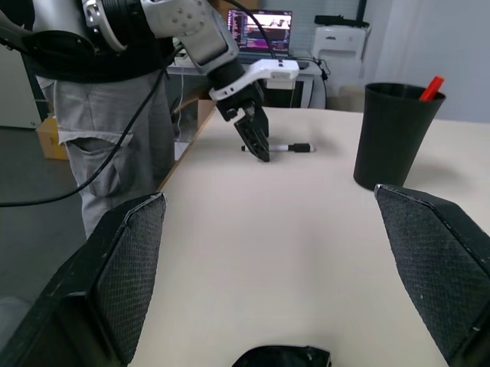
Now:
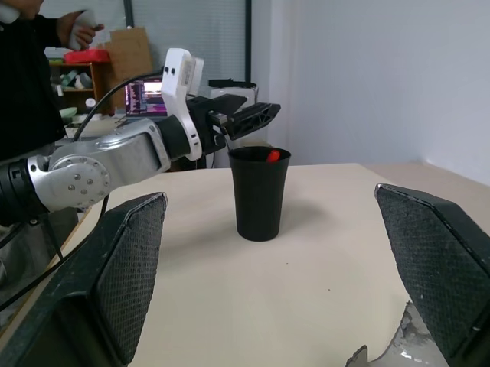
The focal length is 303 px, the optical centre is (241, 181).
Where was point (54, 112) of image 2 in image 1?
[168, 40]
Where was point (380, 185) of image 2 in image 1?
on the gripper
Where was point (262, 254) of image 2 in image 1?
hidden
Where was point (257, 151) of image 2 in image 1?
[398, 89]
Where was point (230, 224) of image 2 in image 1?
[345, 169]
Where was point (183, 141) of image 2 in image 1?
moved
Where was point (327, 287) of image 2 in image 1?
hidden
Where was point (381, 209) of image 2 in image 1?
on the gripper
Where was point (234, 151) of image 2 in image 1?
[370, 85]
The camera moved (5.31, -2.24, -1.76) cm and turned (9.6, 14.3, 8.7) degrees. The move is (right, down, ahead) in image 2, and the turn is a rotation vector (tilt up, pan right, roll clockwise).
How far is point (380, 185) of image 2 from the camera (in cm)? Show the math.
Same point in image 1: it moves with the camera, so can't triangulate
Depth by eye ~ 9.5 cm
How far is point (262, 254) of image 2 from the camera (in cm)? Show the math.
Same point in image 1: hidden, so can't triangulate
Depth by eye ~ 37.4 cm
